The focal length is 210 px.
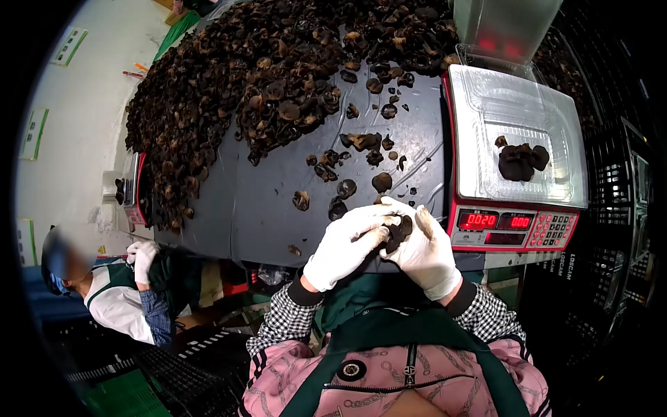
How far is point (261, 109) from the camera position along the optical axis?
39.1 cm

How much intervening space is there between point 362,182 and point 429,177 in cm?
12.6

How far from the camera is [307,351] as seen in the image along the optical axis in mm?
273

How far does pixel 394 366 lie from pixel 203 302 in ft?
3.15

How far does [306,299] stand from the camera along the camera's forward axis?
0.31m

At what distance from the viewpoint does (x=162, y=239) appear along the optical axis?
596 millimetres

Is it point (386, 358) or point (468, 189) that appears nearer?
point (386, 358)

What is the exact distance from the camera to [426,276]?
28.2 cm

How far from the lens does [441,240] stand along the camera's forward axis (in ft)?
0.89

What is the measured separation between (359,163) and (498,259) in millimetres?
339

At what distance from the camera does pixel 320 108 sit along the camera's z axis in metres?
0.39

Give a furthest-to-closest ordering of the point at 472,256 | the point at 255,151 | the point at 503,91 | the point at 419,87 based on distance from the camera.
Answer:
the point at 255,151
the point at 419,87
the point at 472,256
the point at 503,91

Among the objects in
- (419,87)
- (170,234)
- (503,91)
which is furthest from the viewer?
(170,234)

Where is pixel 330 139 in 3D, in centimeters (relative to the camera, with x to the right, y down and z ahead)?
(-1.9, -13.2, 42.0)

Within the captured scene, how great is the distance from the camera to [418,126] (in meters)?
0.37

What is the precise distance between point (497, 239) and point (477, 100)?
23.0 cm

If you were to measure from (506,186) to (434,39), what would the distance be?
0.32 meters

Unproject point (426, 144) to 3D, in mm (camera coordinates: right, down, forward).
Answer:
(162, -114, 367)

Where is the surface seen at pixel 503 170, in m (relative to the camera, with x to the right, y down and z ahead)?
(0.228, -0.048, 0.230)

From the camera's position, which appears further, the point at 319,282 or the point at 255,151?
the point at 255,151

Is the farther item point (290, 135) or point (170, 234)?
point (170, 234)

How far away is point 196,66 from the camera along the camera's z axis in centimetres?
41.8

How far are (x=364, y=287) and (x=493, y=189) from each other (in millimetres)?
322
